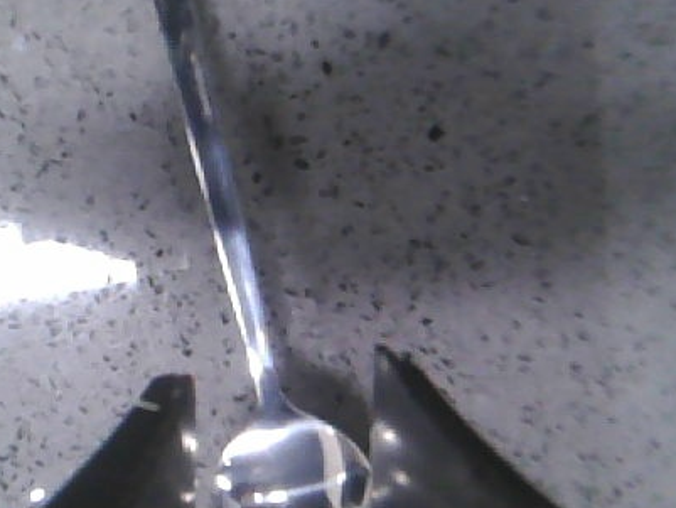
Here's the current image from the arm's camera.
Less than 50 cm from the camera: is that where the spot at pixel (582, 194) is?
yes

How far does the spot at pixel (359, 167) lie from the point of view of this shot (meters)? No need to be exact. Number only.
0.18

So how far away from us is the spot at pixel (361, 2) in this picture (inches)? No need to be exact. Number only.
7

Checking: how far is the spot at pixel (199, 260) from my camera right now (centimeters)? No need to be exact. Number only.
18

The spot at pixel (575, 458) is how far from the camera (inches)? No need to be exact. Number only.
8

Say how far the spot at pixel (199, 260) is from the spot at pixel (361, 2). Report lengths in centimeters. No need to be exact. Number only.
6

